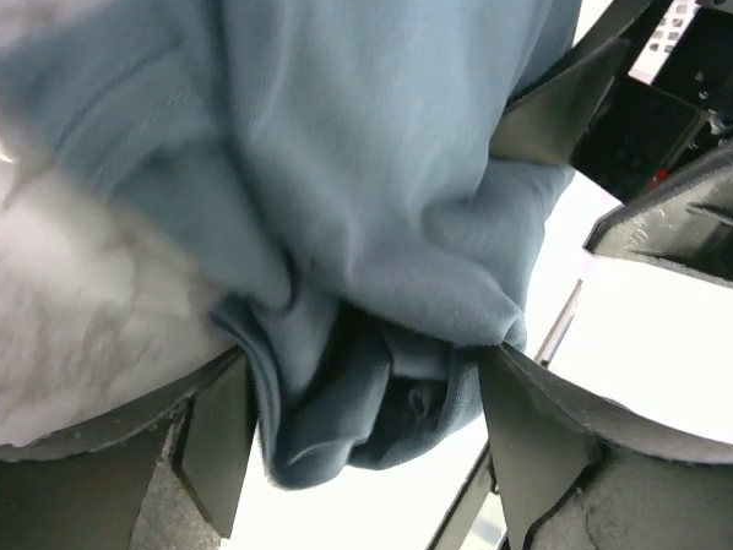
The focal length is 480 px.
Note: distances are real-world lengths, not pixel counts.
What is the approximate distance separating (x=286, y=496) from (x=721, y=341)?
0.831 meters

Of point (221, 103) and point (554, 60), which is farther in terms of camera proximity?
point (554, 60)

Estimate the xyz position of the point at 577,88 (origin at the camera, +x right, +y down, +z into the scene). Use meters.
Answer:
(0.095, -0.084, 0.216)

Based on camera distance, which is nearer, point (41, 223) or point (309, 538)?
point (41, 223)

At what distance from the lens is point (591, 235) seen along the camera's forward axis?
0.529 feet

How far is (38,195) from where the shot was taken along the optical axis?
0.087m

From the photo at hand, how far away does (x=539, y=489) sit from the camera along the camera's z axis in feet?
0.300

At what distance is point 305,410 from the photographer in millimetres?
137

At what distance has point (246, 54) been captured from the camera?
99 mm

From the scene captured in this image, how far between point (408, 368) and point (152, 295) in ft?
0.238

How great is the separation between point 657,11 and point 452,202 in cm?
14.0

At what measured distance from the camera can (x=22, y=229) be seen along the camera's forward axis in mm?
86

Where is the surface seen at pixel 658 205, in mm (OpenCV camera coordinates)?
(96, -23, 156)

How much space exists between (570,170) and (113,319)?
0.231 meters

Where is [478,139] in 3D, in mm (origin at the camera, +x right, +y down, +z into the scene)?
(38, -46, 164)

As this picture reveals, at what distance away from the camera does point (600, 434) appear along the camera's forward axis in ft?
0.235

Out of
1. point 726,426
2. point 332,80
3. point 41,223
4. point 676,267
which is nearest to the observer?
point 41,223

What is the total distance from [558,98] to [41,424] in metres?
0.221

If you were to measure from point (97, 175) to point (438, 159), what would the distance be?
94 mm

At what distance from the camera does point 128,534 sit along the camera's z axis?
69 millimetres

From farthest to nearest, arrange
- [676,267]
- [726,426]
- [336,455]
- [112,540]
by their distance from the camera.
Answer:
[726,426], [676,267], [336,455], [112,540]

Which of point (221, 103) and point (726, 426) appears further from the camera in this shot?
point (726, 426)

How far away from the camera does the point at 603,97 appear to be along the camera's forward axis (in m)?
0.231
